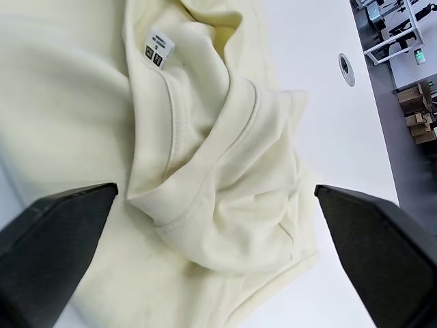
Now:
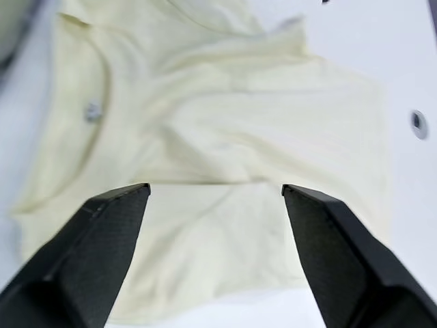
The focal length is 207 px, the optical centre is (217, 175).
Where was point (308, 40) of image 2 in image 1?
out of view
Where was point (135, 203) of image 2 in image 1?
on the gripper
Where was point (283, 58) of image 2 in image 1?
out of view
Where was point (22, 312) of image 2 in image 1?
on the gripper
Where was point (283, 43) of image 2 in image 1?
out of view
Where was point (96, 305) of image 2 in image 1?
on the gripper
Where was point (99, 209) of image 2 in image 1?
on the gripper
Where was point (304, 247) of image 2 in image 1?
on the gripper
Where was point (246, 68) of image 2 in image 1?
out of view
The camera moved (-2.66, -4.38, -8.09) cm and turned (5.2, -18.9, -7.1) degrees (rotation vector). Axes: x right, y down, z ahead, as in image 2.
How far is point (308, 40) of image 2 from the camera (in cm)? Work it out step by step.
Same point in image 1: out of view, so can't triangulate
Depth by eye: about 31.8 cm
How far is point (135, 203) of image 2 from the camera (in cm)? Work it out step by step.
Same point in image 1: it moves with the camera, so can't triangulate
Depth by eye: about 8.9 cm
